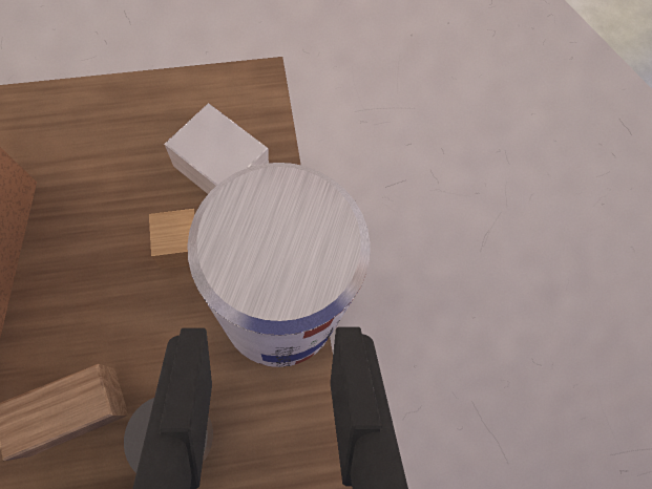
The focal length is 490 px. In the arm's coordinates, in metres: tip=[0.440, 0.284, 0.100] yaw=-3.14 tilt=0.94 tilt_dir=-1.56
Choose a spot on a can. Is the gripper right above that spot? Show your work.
Can: pixel (278, 259)
Where the gripper would land if lowered vertically: (275, 388)
Offset right in the image ~ 0.002 m
Offset up in the image ~ 0.037 m
Image right, in the arm's axes = (cos(yaw), sin(yaw)) = (cos(-3.14), sin(-3.14)) = (-1.000, -0.002)
Image up, in the arm's axes = (-sin(yaw), cos(yaw)) = (0.002, -1.000)
Move = offset right * image right + offset up * image up = 0.002 * (-1.000, -0.002) + 0.037 * (0.002, -1.000) = (-0.002, -0.037) m
New position = tip + move = (0.440, 0.284) + (-0.002, -0.037) = (0.438, 0.247) m
Length of the move = sqrt((-0.002)**2 + (-0.037)**2) = 0.037 m
Lined up (within 0.02 m)? 0.037 >= 0.02, so no
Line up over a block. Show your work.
Block: pixel (59, 411)
Where the gripper would land if lowered vertically: (275, 388)
Offset right in the image ~ -0.106 m
Offset up in the image ~ -0.011 m
Image right, in the arm's axes = (cos(yaw), sin(yaw)) = (cos(-3.14), sin(-3.14)) = (-1.000, -0.002)
Image up, in the arm's axes = (-sin(yaw), cos(yaw)) = (0.002, -1.000)
Move = offset right * image right + offset up * image up = -0.106 * (-1.000, -0.002) + (-0.011) * (0.002, -1.000) = (0.106, 0.011) m
New position = tip + move = (0.440, 0.284) + (0.106, 0.011) = (0.546, 0.295) m
Length of the move = sqrt(0.106**2 + 0.011**2) = 0.107 m
Lined up to begin with (within 0.02 m)? 0.107 >= 0.02, so no
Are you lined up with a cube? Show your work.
Cube: pixel (170, 237)
Where the gripper would land if lowered vertically: (275, 388)
Offset right in the image ~ -0.059 m
Offset up in the image ~ 0.081 m
Image right, in the arm's axes = (cos(yaw), sin(yaw)) = (cos(-3.14), sin(-3.14)) = (-1.000, -0.002)
Image up, in the arm's axes = (-sin(yaw), cos(yaw)) = (0.002, -1.000)
Move = offset right * image right + offset up * image up = -0.059 * (-1.000, -0.002) + 0.081 * (0.002, -1.000) = (0.059, -0.081) m
New position = tip + move = (0.440, 0.284) + (0.059, -0.081) = (0.499, 0.203) m
Length of the move = sqrt(0.059**2 + (-0.081)**2) = 0.100 m
Lined up (within 0.02 m)? 0.100 >= 0.02, so no
